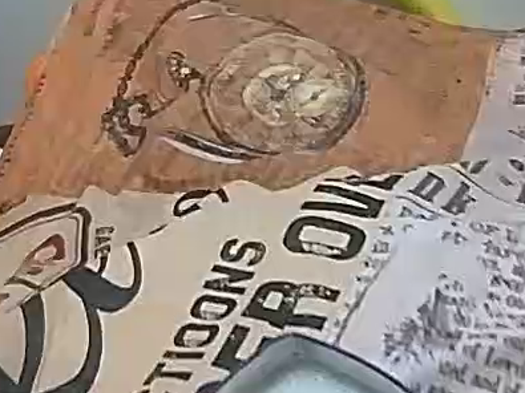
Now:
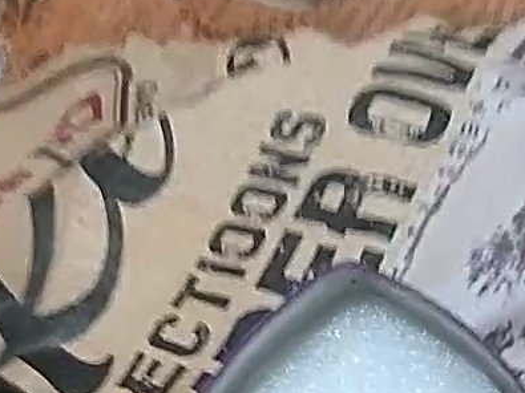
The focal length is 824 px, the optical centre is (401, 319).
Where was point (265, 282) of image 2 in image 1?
[219, 362]
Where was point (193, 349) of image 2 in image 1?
out of view
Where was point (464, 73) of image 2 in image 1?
[375, 205]
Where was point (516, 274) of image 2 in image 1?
[421, 348]
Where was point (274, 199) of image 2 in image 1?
[225, 304]
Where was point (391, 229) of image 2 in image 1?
[321, 321]
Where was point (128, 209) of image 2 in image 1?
[105, 314]
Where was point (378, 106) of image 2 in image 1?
[306, 232]
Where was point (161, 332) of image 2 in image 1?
out of view
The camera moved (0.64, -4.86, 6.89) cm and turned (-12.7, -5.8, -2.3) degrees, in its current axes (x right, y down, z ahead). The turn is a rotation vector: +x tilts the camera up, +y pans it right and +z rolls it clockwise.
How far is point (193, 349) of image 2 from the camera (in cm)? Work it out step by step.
Same point in image 1: out of view, so can't triangulate
Depth ≈ 28.2 cm
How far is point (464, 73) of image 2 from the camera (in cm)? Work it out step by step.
Same point in image 1: (375, 205)
Lens distortion: too large to triangulate
Depth ≈ 33.9 cm
